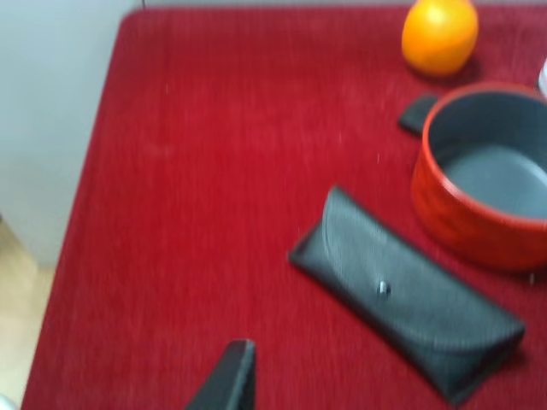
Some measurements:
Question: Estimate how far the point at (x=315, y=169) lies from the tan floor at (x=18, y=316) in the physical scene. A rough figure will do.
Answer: Approx. 92 cm.

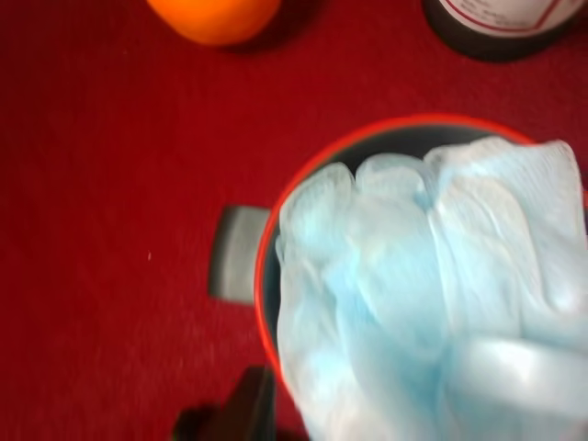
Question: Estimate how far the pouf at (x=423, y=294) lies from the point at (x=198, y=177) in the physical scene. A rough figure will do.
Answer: Approx. 16 cm.

